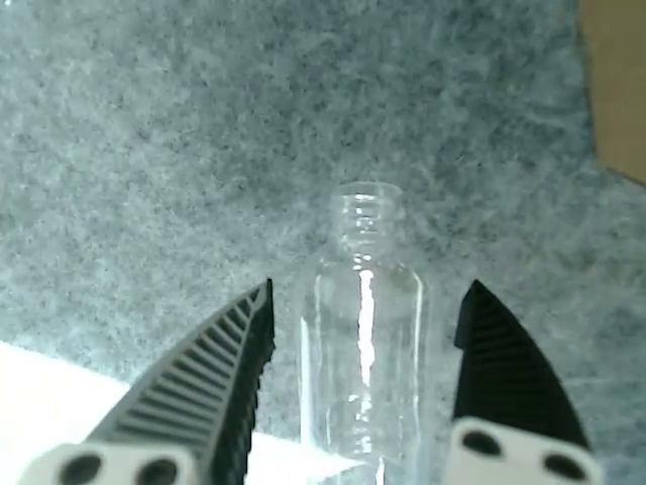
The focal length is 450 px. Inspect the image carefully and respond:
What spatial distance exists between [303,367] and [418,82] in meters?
0.098

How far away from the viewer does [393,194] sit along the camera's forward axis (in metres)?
0.142

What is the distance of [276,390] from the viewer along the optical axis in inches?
6.65

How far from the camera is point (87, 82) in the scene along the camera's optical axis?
136 mm

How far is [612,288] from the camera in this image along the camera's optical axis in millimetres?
147

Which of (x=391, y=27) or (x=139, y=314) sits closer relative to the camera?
(x=391, y=27)

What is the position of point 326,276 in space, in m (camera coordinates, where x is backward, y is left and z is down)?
(-0.143, -0.002, 0.010)

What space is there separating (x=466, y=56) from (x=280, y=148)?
2.32 inches

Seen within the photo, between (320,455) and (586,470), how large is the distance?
116 millimetres

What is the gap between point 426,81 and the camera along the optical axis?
13.0 centimetres

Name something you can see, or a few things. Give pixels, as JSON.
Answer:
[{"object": "clear bottle", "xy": [362, 334]}]

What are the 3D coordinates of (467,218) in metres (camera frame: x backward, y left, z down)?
(-0.143, -0.046, -0.008)

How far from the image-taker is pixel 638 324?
0.149 m

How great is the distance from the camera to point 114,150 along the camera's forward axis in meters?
0.143

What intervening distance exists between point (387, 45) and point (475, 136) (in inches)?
1.45

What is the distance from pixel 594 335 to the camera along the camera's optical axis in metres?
0.153
